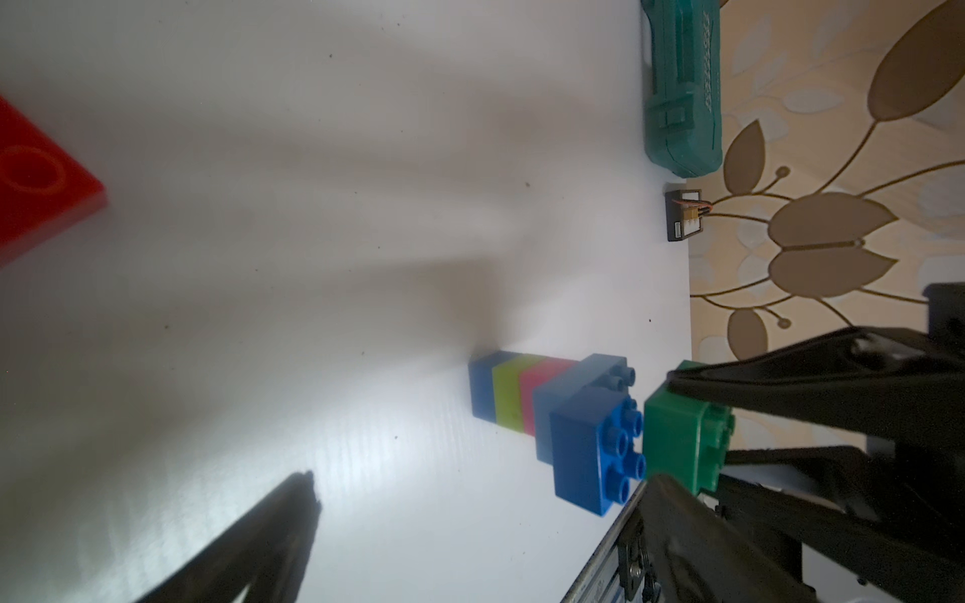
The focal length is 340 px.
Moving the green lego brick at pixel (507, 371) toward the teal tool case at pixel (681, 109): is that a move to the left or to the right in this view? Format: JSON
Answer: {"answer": "right"}
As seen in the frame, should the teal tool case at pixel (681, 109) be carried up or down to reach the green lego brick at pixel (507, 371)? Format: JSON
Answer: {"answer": "down"}
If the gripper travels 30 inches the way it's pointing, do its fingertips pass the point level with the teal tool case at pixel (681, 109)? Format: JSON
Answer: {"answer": true}
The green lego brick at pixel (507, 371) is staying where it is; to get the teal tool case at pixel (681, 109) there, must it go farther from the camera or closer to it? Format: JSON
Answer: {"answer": "closer"}
